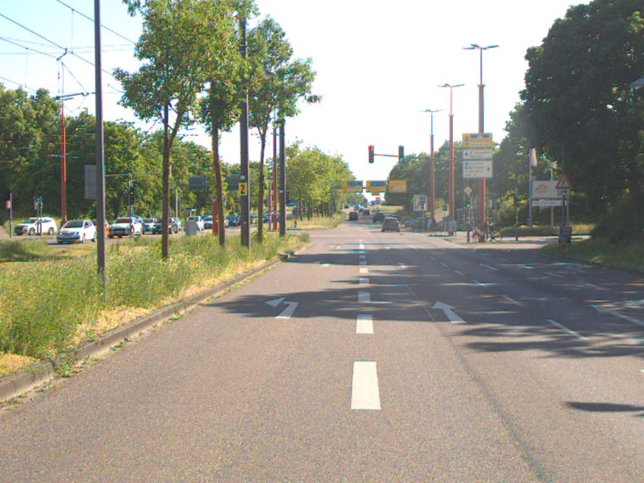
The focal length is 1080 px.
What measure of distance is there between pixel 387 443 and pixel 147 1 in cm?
1517

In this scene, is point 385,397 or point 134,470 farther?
point 385,397

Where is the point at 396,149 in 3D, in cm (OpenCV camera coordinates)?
(512, -598, 7393)

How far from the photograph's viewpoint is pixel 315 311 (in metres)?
18.3

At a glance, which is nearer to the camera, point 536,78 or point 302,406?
point 302,406

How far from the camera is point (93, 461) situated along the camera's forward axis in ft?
22.3

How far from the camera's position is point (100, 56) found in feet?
52.7

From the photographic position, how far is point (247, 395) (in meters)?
9.52

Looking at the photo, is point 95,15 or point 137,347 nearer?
point 137,347

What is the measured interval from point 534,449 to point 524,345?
6.31 meters

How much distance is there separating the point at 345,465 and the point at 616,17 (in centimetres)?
4551

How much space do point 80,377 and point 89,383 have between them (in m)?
0.26

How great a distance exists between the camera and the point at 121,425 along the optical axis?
8.12 m

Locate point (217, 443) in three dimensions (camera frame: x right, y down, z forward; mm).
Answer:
(-722, 1324, 7450)

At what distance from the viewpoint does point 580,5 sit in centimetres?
5276

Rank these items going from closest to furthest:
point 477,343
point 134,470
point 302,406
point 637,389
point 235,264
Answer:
point 134,470
point 302,406
point 637,389
point 477,343
point 235,264

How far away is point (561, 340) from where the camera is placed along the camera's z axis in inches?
561

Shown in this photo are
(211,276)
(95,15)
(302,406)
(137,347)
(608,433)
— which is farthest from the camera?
(211,276)

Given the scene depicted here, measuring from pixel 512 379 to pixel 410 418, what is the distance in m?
2.41

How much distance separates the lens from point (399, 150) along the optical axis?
241 ft

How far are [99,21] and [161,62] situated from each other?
574cm

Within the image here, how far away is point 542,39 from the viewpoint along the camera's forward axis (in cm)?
5177

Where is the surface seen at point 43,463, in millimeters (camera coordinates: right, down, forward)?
(-1748, 1330, 6751)
